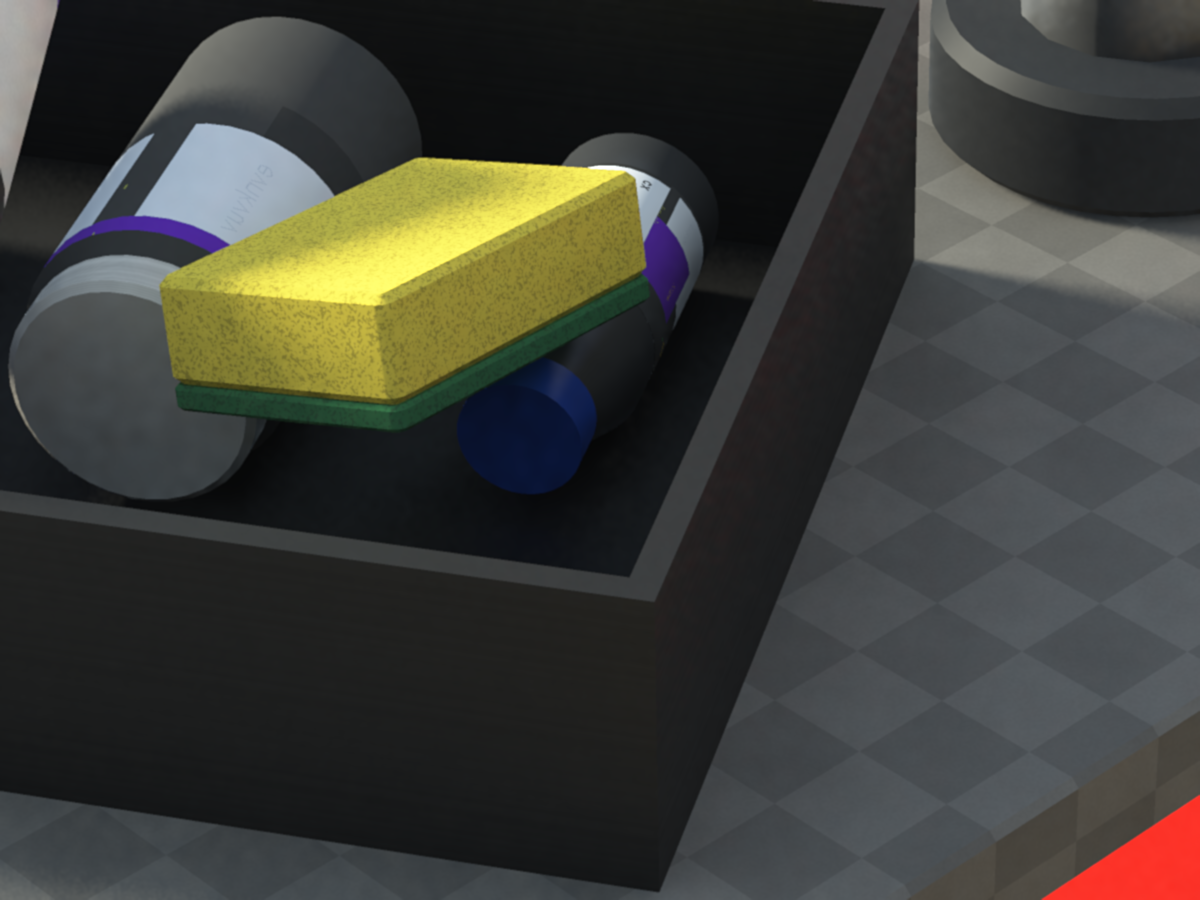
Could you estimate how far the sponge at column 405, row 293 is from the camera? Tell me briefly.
Looks like 1001 millimetres.
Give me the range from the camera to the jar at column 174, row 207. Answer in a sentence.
It's 1085 millimetres away.
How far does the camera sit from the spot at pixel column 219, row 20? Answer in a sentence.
It's 1197 millimetres away.
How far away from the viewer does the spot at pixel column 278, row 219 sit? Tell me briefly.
Depth: 1097 millimetres.
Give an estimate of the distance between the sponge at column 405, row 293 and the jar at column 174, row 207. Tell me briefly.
Approximately 104 millimetres.
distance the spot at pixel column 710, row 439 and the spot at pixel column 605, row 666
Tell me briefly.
Roughly 63 millimetres in a straight line.
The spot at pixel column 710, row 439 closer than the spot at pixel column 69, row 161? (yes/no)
yes
